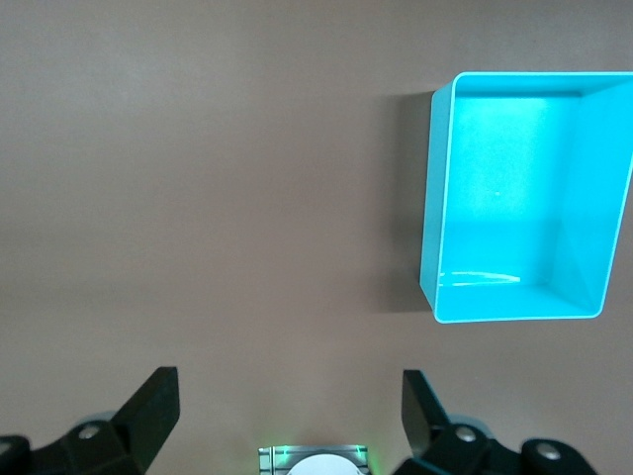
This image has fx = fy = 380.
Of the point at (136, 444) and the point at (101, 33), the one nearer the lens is the point at (136, 444).
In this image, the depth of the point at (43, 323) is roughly 58 centimeters.
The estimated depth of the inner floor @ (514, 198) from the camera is 56 centimeters.
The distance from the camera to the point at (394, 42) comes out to 49 centimeters.
